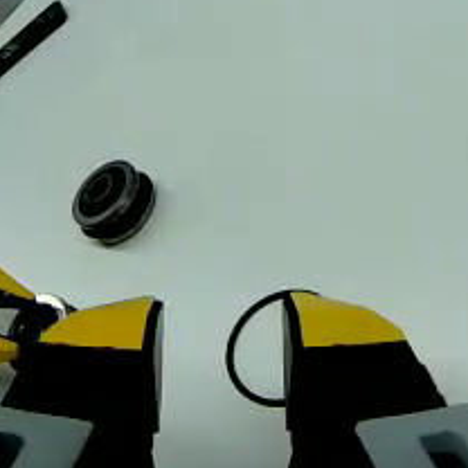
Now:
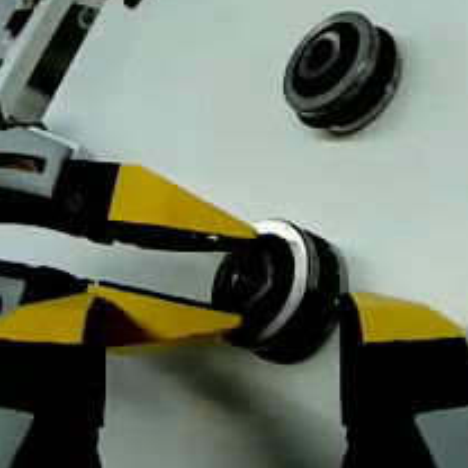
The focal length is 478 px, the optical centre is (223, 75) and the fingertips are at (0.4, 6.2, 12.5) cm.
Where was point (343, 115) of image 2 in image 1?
[108, 232]
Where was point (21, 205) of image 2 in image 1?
out of view
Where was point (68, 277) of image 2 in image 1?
out of view
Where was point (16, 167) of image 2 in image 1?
out of view
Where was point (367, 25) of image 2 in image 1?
[133, 173]
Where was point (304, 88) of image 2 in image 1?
[85, 209]
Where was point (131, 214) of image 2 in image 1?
out of view
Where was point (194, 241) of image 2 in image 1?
out of view
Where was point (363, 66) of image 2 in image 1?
[123, 202]
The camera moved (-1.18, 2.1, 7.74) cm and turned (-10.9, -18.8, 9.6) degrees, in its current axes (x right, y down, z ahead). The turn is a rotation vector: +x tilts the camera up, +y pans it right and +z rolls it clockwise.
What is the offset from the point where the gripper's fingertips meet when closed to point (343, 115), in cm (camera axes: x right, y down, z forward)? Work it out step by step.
In image 1: (108, 232)
Lens distortion: too large to triangulate
Estimated depth ≈ 15.7 cm
Right of the camera = (x - centre x) * depth / focal length = (343 - 223) * 15.7 / 478 = 3.9 cm
Down from the camera = (y - centre y) * depth / focal length = (115 - 75) * 15.7 / 478 = 1.3 cm
Offset = (right, down, depth) - fingertips = (3.9, 1.3, 15.7) - (0.4, 6.2, 12.5) = (3.5, -4.9, 3.2) cm
Between the fingers? no
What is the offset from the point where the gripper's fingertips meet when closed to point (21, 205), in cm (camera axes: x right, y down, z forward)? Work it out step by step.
In image 1: out of view, so can't triangulate
Estimated depth ≈ 15.1 cm
Right of the camera ≈ -7.0 cm
Down from the camera ≈ 4.5 cm
Offset = (right, down, depth) - fingertips = (-7.0, 4.5, 15.1) - (0.4, 6.2, 12.5) = (-7.4, -1.7, 2.6) cm
Between the fingers? no
